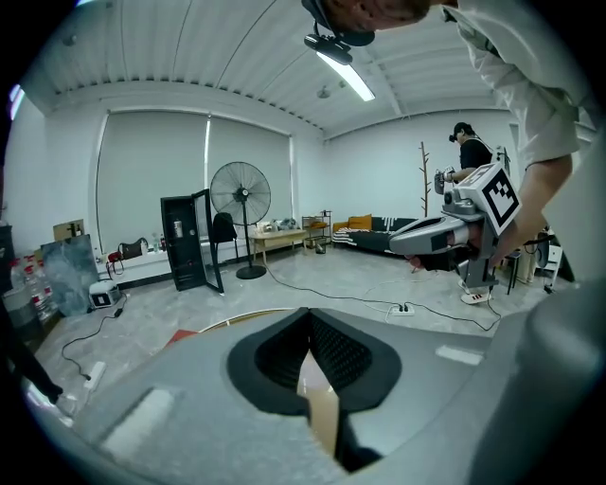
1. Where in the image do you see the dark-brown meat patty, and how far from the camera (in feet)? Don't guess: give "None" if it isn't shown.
None
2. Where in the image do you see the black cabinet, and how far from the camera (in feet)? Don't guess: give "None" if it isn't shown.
column 186, row 242, 4.5 feet
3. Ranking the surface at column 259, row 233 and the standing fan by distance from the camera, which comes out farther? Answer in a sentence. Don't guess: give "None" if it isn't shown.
Comparing the standing fan and the surface at column 259, row 233, the more distant object is the surface at column 259, row 233.
